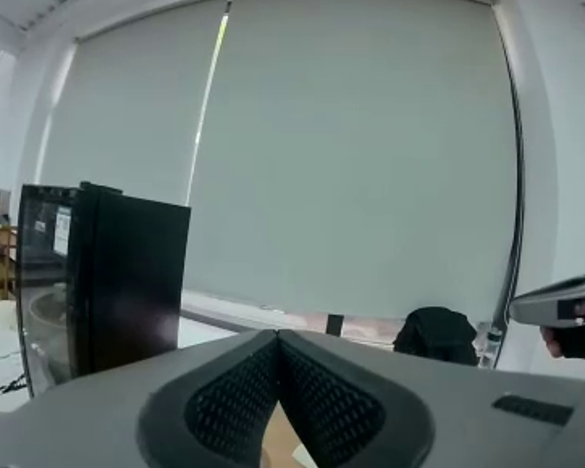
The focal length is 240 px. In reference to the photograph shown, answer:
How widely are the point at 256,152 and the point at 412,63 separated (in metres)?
0.952

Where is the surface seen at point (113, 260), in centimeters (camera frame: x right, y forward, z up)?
(-40.8, 47.9, -6.8)

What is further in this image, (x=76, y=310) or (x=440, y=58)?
(x=440, y=58)

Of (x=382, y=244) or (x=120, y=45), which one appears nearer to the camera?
(x=382, y=244)

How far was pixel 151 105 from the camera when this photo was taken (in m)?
1.243

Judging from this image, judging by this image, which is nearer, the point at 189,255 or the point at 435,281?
the point at 435,281

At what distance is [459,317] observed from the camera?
989 millimetres

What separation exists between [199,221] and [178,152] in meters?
0.419

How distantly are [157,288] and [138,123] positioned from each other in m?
1.198

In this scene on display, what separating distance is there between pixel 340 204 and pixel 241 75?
2.907ft

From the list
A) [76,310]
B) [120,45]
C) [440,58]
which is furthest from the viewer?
[120,45]

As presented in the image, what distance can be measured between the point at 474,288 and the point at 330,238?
757 mm

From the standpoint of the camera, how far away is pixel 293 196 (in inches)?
44.33

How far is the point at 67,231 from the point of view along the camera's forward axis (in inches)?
15.47

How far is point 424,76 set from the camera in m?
1.028

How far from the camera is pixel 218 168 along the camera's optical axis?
1169 millimetres

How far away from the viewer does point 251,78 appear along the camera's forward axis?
45.03 inches

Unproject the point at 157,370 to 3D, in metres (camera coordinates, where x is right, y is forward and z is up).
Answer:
(-0.044, 0.070, -0.047)

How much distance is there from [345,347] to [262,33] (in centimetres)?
160.2

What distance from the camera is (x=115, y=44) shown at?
131.9 centimetres

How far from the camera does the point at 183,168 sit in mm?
1203

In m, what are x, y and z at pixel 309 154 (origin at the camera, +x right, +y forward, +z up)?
(0.083, 1.111, 0.378)

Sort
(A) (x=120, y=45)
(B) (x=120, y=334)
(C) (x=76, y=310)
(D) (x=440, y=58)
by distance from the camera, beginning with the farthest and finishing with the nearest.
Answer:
(A) (x=120, y=45), (D) (x=440, y=58), (B) (x=120, y=334), (C) (x=76, y=310)
